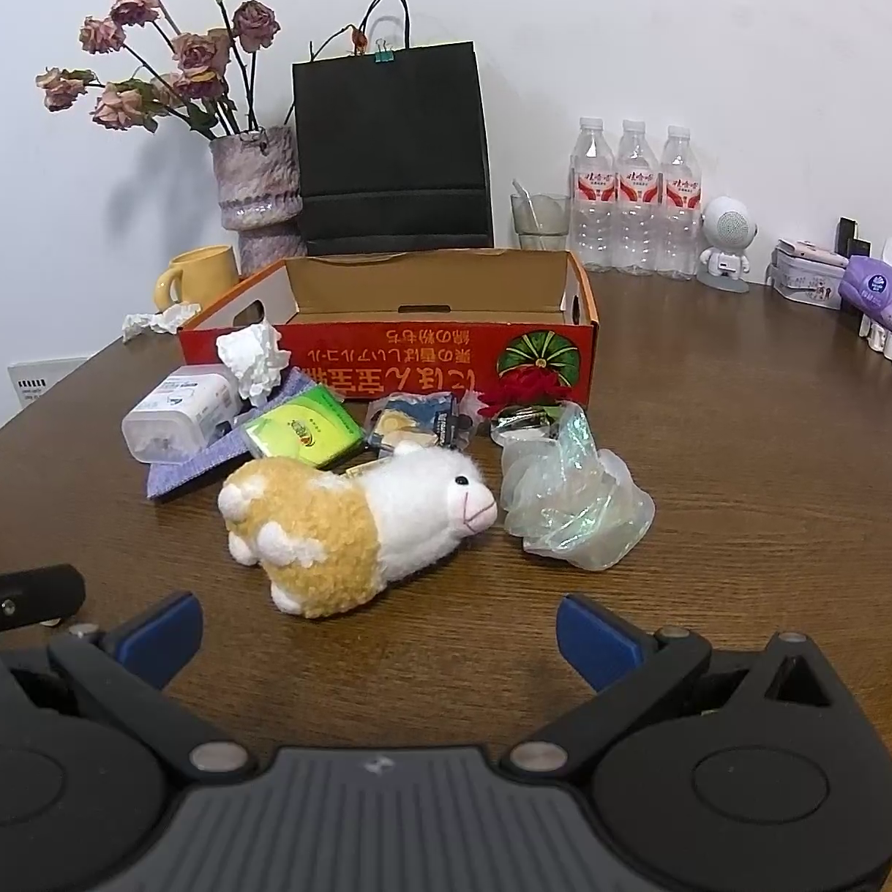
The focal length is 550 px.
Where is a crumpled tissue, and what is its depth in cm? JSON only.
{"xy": [252, 358], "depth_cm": 37.1}
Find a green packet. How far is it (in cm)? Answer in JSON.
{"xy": [304, 432], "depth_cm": 34.8}
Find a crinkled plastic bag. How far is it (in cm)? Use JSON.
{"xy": [574, 497], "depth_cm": 23.9}
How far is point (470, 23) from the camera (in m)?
0.574
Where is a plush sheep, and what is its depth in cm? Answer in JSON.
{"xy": [358, 519], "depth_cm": 23.5}
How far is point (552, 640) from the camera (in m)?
0.230
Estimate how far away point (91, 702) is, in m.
0.066
